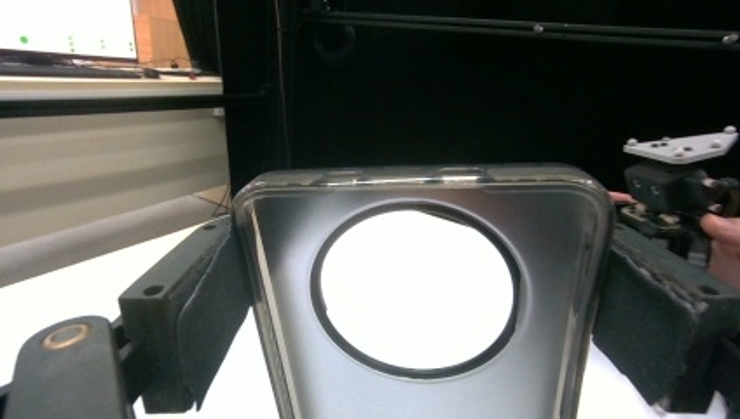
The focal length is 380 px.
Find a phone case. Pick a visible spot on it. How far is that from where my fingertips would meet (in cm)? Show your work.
Where the fingertips would meet: pixel (402, 234), depth ≈ 11.4 cm
Phone case: pixel (419, 295), depth ≈ 8.9 cm
Ahead = object depth − fingertip depth = 8.9 − 11.4 = -2.5 cm
Right of the fingertips ≈ 0.2 cm
Down from the fingertips ≈ 1.3 cm
Distance = √(ahead² + right² + down²) = √((-2.5)² + 0.2² + 1.3²) = 2.8 cm
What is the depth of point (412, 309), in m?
0.091
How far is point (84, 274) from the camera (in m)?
0.407
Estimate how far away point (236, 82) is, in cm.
132.6
